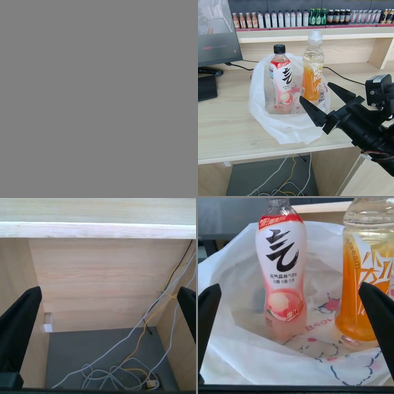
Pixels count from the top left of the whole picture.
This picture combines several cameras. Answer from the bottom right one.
(1) Depth estimate for the orange juice bottle at pixel x=371, y=274, please.
Solution: approx. 20.8 centimetres
(2) Tell me how far into the scene the pink peach drink bottle at pixel x=282, y=274 sits, measured from the camera.
Solution: approx. 22.3 centimetres
(3) Tell me if the white shopping bag at pixel x=233, y=271 is beyond 20 centimetres from the camera. (Y/N)
Solution: Y
(4) Distance between the orange juice bottle at pixel x=371, y=274 and the pink peach drink bottle at pixel x=282, y=274 please
Solution: approx. 10.2 centimetres
(5) Which is the far one, pixel x=328, y=221 or pixel x=349, y=216?
Solution: pixel x=328, y=221
(6) Given pixel x=320, y=264 and pixel x=298, y=296, return the one closer to the camera.
Solution: pixel x=298, y=296
